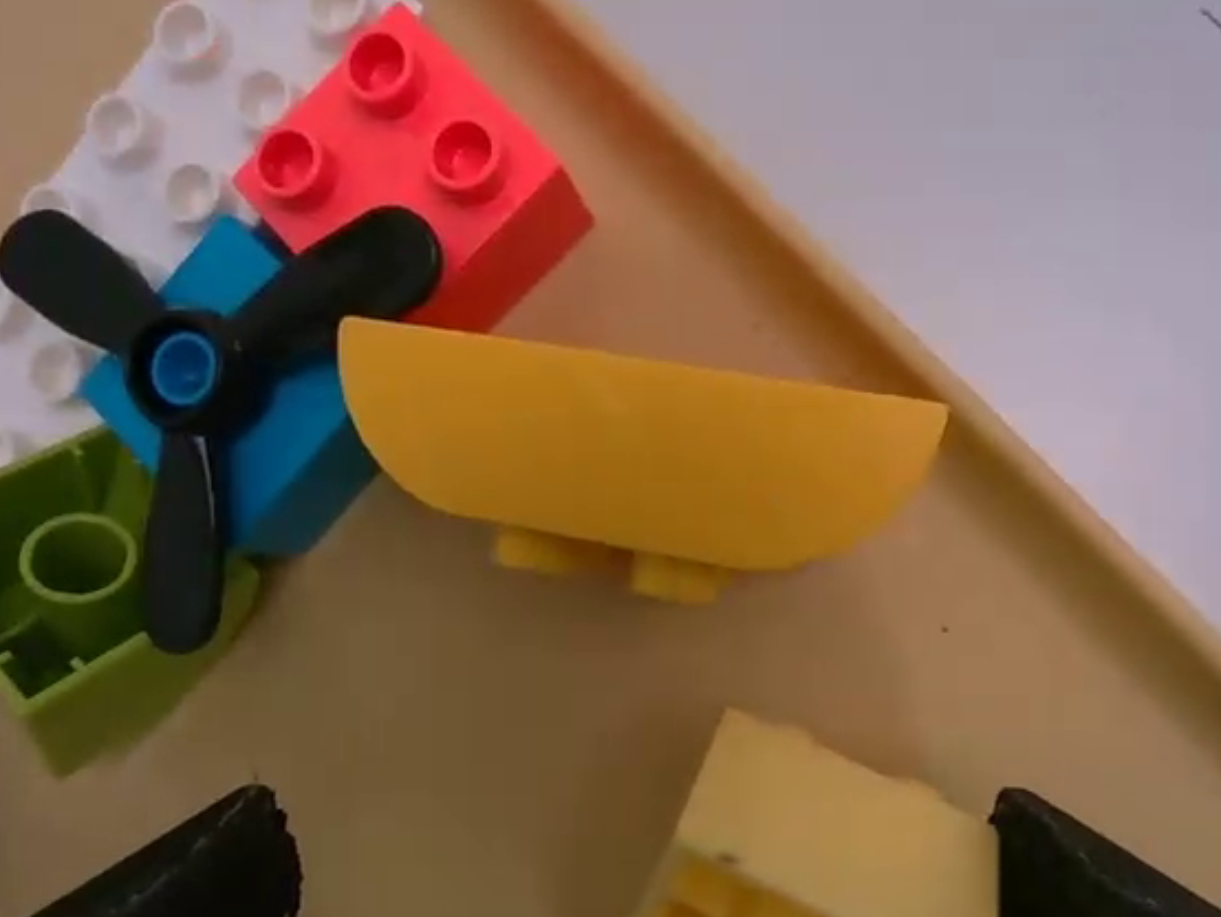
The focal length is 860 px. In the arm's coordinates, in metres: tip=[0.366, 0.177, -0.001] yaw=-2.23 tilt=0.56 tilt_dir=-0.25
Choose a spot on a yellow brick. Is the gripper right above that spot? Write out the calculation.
Yellow brick: at (816, 851)
Going straight down, the gripper lands at: (674, 784)
Error right in the image ≈ 0.020 m
Error up in the image ≈ 0.003 m
Image right, in the arm's axes = (cos(yaw), sin(yaw)) = (cos(-2.23), sin(-2.23)) = (-0.612, -0.790)
Image up, in the arm's axes = (-sin(yaw), cos(yaw)) = (0.790, -0.612)
Move = error right × image right + error up × image up = 0.020 × (-0.612, -0.790) + 0.003 × (0.790, -0.612) = (-0.010, -0.018) m
Target = tip + move = (0.366, 0.177) + (-0.010, -0.018) = (0.356, 0.159) m
Length of the move = √((-0.010)² + (-0.018)²) = 0.021 m
Lined up (within 0.02 m)? 0.021 ≥ 0.02, so no
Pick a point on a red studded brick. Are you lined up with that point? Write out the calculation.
Red studded brick: at (433, 168)
Going straight down, the gripper lands at: (674, 784)
Error right in the image ≈ -0.022 m
Error up in the image ≈ 0.078 m
Image right, in the arm's axes = (cos(yaw), sin(yaw)) = (cos(-2.23), sin(-2.23)) = (-0.612, -0.790)
Image up, in the arm's axes = (-sin(yaw), cos(yaw)) = (0.790, -0.612)
Move = error right × image right + error up × image up = -0.022 × (-0.612, -0.790) + 0.078 × (0.790, -0.612) = (0.075, -0.030) m
Target = tip + move = (0.366, 0.177) + (0.075, -0.030) = (0.441, 0.147) m
Length of the move = √(0.075² + (-0.030)²) = 0.081 m
Lined up (within 0.02 m)? 0.081 ≥ 0.02, so no
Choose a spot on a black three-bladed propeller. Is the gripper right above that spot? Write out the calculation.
Black three-bladed propeller: at (190, 430)
Going straight down, the gripper lands at: (674, 784)
Error right in the image ≈ -0.053 m
Error up in the image ≈ 0.047 m
Image right, in the arm's axes = (cos(yaw), sin(yaw)) = (cos(-2.23), sin(-2.23)) = (-0.612, -0.790)
Image up, in the arm's axes = (-sin(yaw), cos(yaw)) = (0.790, -0.612)
Move = error right × image right + error up × image up = -0.053 × (-0.612, -0.790) + 0.047 × (0.790, -0.612) = (0.070, 0.013) m
Target = tip + move = (0.366, 0.177) + (0.070, 0.013) = (0.436, 0.190) m
Length of the move = √(0.070² + 0.013²) = 0.071 m
Lined up (within 0.02 m)? 0.071 ≥ 0.02, so no
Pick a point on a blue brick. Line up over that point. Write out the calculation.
Blue brick: at (300, 461)
Going straight down, the gripper lands at: (674, 784)
Error right in the image ≈ -0.043 m
Error up in the image ≈ 0.044 m
Image right, in the arm's axes = (cos(yaw), sin(yaw)) = (cos(-2.23), sin(-2.23)) = (-0.612, -0.790)
Image up, in the arm's axes = (-sin(yaw), cos(yaw)) = (0.790, -0.612)
Move = error right × image right + error up × image up = -0.043 × (-0.612, -0.790) + 0.044 × (0.790, -0.612) = (0.061, 0.007) m
Target = tip + move = (0.366, 0.177) + (0.061, 0.007) = (0.427, 0.184) m
Length of the move = √(0.061² + 0.007²) = 0.061 m
Lined up before the move (within 0.02 m)? 0.061 ≥ 0.02, so no
